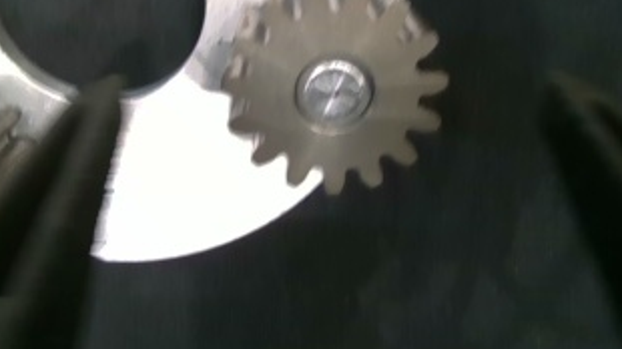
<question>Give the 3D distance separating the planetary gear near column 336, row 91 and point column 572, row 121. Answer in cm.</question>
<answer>4.3 centimetres or so.</answer>
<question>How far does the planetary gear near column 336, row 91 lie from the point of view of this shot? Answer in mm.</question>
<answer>Somewhere near 127 millimetres.</answer>
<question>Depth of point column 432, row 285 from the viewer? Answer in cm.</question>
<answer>Roughly 18.4 centimetres from the viewpoint.</answer>
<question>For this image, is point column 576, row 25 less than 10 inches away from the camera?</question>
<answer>Yes</answer>
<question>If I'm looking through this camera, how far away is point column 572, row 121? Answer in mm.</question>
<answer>Depth: 116 millimetres.</answer>
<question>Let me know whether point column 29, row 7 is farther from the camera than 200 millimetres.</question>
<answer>No</answer>
